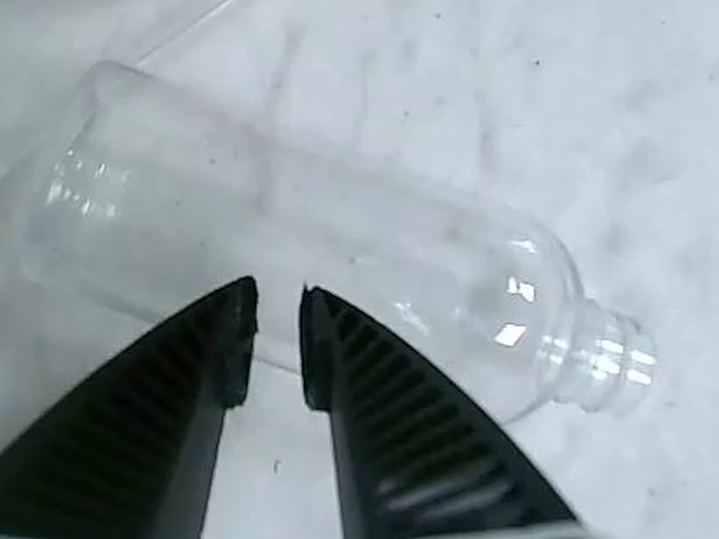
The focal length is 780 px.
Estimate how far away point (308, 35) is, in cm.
18.6
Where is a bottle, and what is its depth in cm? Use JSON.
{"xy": [159, 197], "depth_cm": 16.9}
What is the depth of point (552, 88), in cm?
19.5
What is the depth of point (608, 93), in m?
0.198
